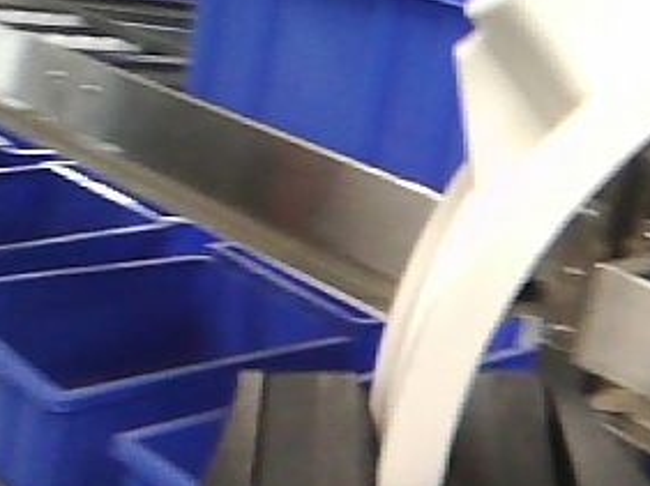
(1) Depth to the point at 335,143, please. I need it in centimeters. Number only.
Solution: 94
(2) depth check: the point at 392,438 vs the point at 192,383, which is farther
Solution: point at 192,383
(3) Depth comparison between the point at 524,249 and the point at 231,190: which is farther?
Solution: point at 231,190
(4) What's the z-distance of the point at 535,238 from the camera? I need it in centimeters. Number only.
Solution: 10
(5) Work out how far the point at 432,441 is from the camera's viewpoint. I need it in centimeters. Number only.
Solution: 10
